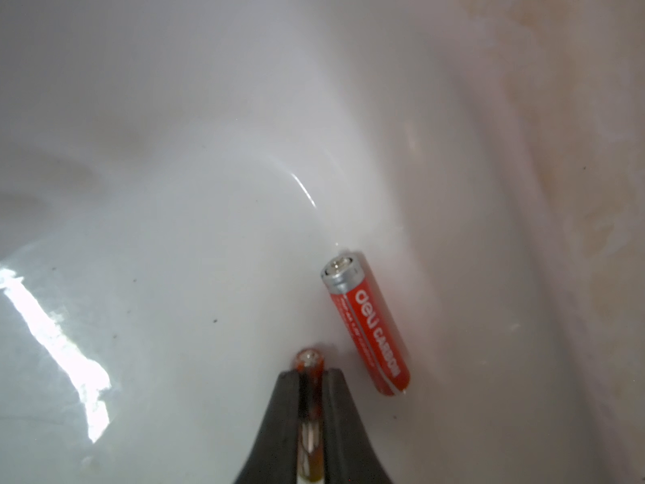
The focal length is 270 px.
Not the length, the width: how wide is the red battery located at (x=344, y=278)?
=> approx. 1.2 cm
